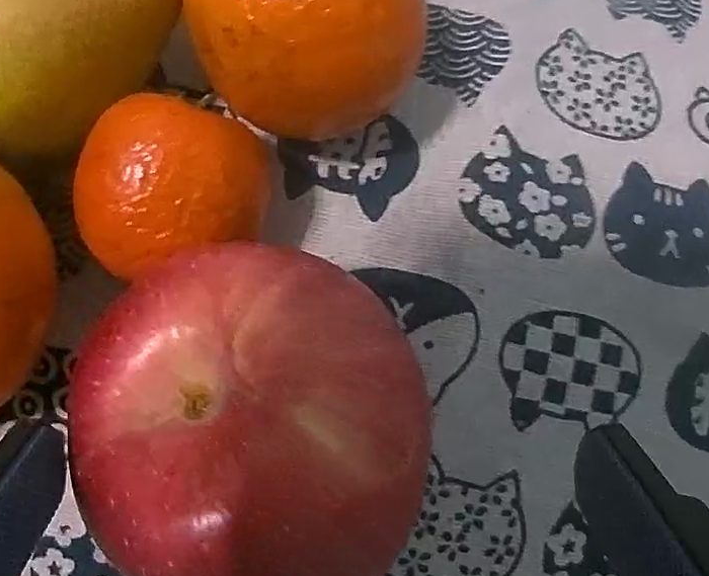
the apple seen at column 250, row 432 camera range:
9.4 centimeters
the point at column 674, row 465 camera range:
15.1 centimeters
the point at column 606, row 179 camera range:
17.0 centimeters
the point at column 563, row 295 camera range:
16.4 centimeters
